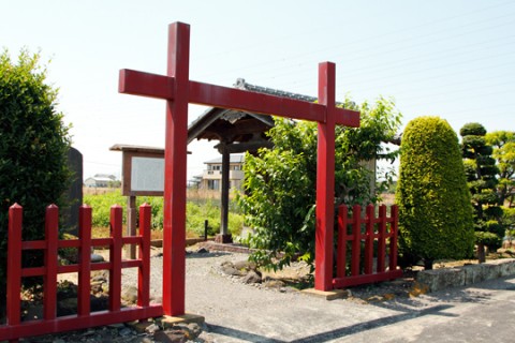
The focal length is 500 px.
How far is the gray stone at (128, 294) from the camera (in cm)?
656.6
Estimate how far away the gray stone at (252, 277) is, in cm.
855.5
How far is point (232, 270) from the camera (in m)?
9.281
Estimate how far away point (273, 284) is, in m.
8.121
